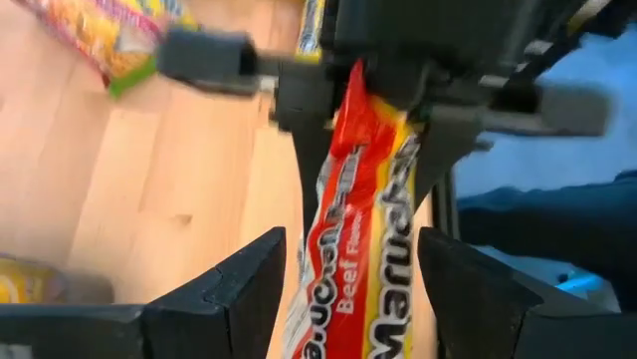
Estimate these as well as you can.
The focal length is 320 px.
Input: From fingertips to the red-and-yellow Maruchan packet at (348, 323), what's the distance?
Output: 27 millimetres
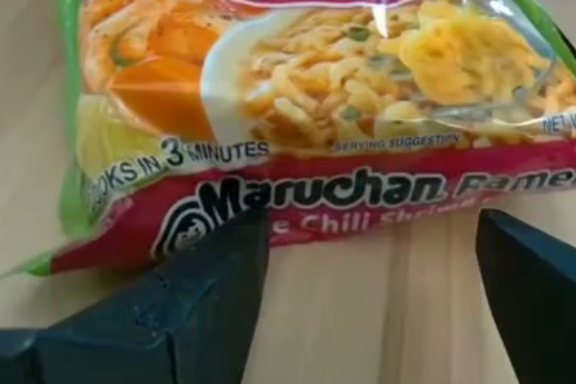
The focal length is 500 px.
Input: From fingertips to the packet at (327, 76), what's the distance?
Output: 34 millimetres
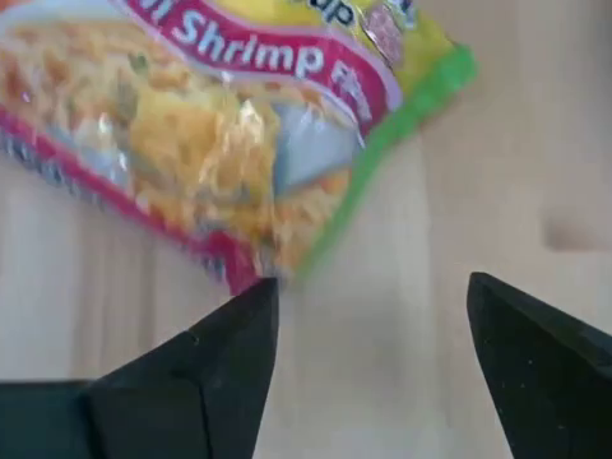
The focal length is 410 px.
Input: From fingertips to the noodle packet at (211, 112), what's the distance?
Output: 71 millimetres
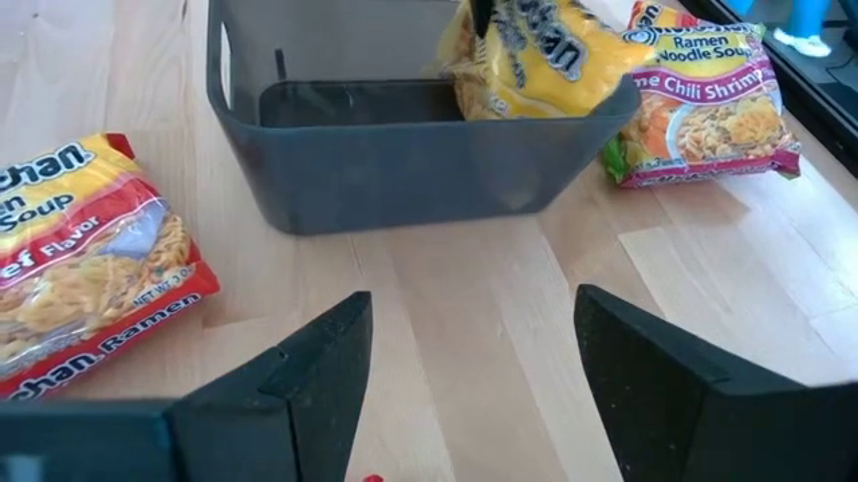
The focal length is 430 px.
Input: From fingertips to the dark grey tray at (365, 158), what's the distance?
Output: 98 millimetres
